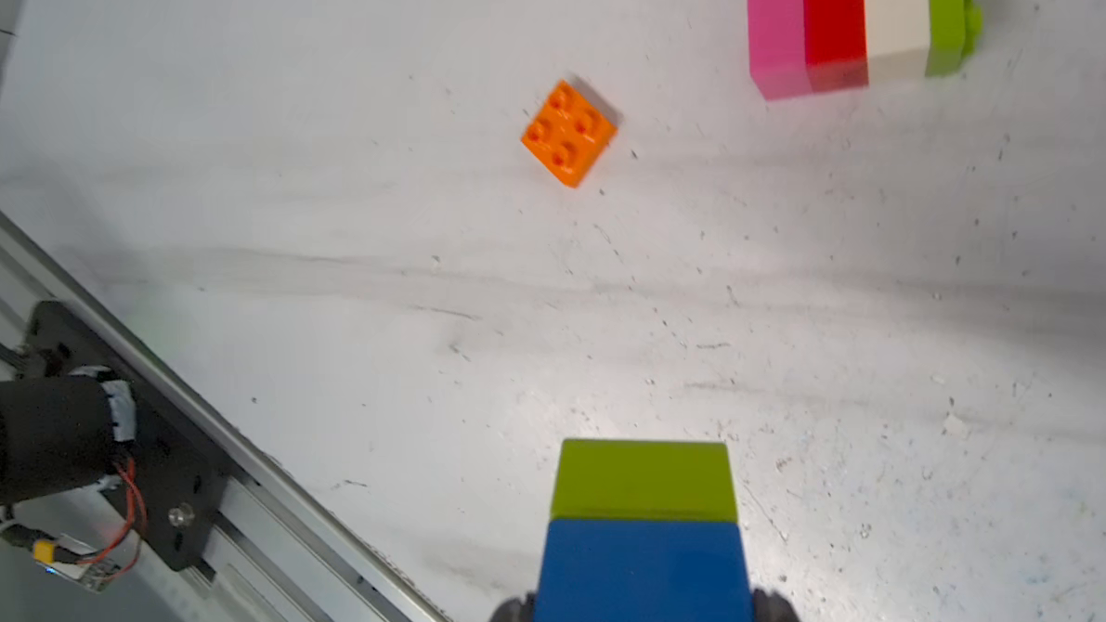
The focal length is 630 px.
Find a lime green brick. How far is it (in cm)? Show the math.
Position in the image: (622, 480)
Edge pixels: (556, 479), (730, 482)
Apparent size = √((730 - 556)² + (482 - 479)²) = 174 px
Physical size ≈ 3.0 cm
Distance from the camera = focal length · physical size / apparent size = 630 · 3.0 / 174 = 10.9 cm
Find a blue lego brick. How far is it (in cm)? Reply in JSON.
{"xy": [641, 608], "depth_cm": 8.6}
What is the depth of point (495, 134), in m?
0.290
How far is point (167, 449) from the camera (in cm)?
35.9
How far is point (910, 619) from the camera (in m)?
0.218
